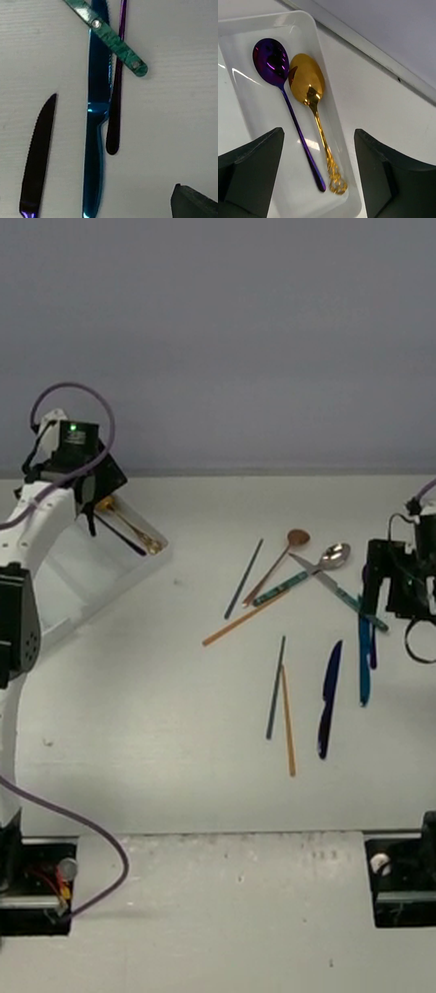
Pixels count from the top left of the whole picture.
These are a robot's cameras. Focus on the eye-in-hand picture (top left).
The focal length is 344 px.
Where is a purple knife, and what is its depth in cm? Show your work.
Location: (34, 189)
Edge pixels: (20, 198), (41, 201)
Apparent size = √((41 - 20)² + (201 - 198)²) = 21 px
True size ≈ 2.0 cm
Depth = focal length × true size / apparent size = 344 × 2.0 / 21 = 32.8 cm
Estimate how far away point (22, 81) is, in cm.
30.2
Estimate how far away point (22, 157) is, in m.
0.32
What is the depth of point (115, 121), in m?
0.30
